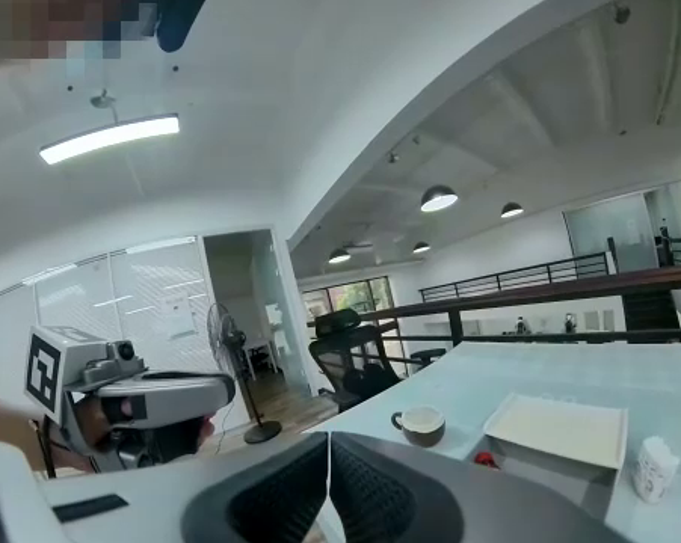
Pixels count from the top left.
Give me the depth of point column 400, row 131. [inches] 58.7 in.
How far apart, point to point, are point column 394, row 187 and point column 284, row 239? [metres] 3.271 m.
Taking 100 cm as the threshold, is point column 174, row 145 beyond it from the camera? Yes.
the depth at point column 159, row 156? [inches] 94.7 in.
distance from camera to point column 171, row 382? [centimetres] 13.7 cm.
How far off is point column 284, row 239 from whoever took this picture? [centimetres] 307.1 cm.
